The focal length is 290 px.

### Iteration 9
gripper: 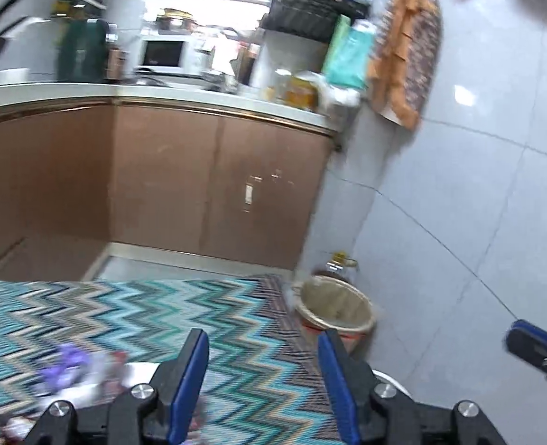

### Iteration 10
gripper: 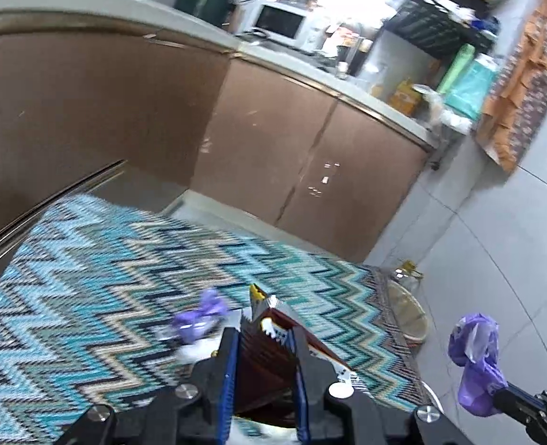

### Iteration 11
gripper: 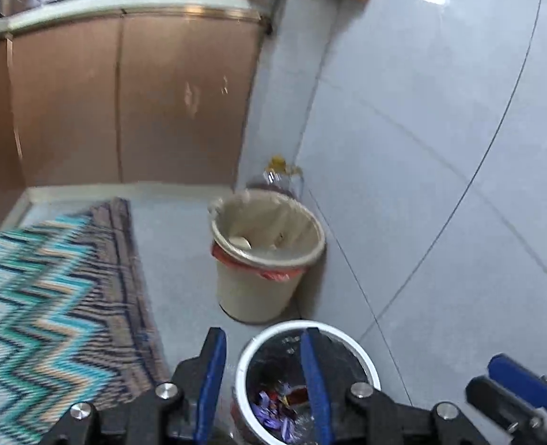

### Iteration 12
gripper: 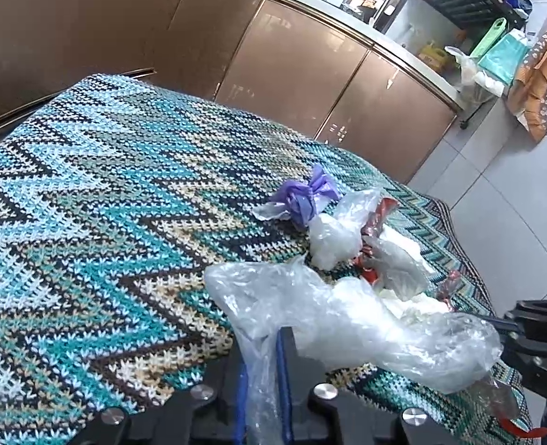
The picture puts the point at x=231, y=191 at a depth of 217 mm.
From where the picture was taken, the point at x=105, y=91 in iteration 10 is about 450 mm away.
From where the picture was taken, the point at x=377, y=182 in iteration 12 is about 405 mm away.
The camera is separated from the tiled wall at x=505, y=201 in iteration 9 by 450 mm.
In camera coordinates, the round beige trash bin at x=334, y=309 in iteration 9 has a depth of 990 mm.
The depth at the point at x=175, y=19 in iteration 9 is 1340 mm.
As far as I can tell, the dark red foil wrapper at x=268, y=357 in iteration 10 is 101 mm from the camera.
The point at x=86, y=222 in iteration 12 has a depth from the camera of 134 mm.
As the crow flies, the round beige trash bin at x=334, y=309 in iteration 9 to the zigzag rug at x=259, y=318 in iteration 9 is 620 mm.
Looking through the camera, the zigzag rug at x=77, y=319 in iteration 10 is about 239 mm away.
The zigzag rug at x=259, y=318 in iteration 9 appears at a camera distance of 441 mm.
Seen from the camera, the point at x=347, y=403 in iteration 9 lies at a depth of 69 mm.
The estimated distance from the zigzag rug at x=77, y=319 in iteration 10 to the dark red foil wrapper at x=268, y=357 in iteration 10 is 247 mm.
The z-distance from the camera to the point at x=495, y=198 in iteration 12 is 796 mm.
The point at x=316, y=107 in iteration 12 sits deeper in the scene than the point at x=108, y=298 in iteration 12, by 978 mm.
